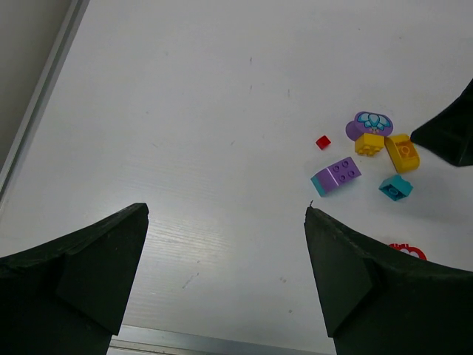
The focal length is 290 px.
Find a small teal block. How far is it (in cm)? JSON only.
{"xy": [395, 186], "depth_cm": 41.7}
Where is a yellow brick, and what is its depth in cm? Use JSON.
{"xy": [368, 144], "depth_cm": 43.4}
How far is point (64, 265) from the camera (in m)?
0.08
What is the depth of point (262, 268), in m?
0.40
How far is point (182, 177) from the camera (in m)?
0.42
